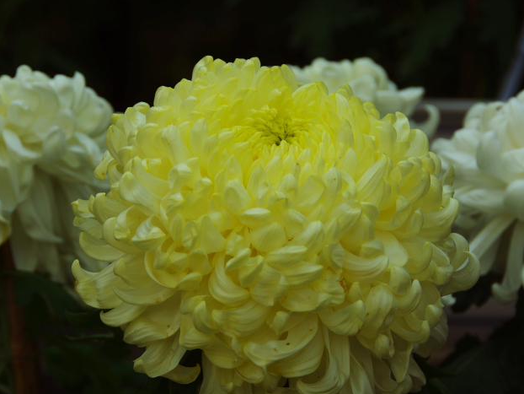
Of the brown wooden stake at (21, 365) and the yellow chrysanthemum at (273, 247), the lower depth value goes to the yellow chrysanthemum.
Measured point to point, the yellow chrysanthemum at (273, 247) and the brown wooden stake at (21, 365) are 20cm apart.
